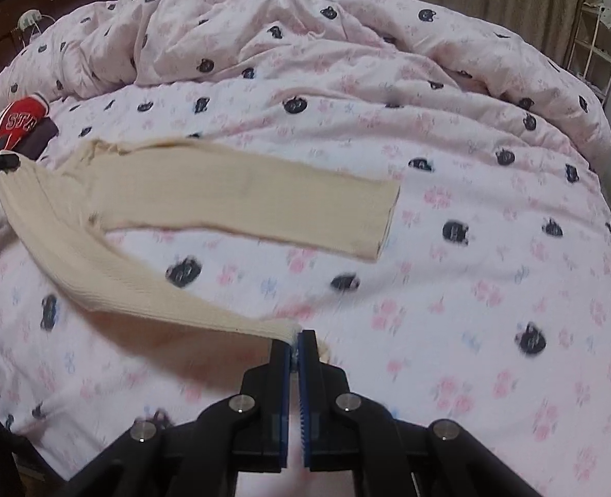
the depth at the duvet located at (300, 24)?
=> Approximately 47.5 centimetres.
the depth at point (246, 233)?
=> Approximately 28.7 centimetres.
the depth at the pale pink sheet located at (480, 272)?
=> Approximately 25.4 centimetres.
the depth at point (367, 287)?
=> Approximately 24.3 centimetres.
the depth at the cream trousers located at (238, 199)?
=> Approximately 31.3 centimetres.
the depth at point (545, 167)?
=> Approximately 36.0 centimetres.
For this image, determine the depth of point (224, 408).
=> It's 7.6 centimetres away.
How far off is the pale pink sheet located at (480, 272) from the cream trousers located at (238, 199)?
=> My estimate is 24.1 centimetres.
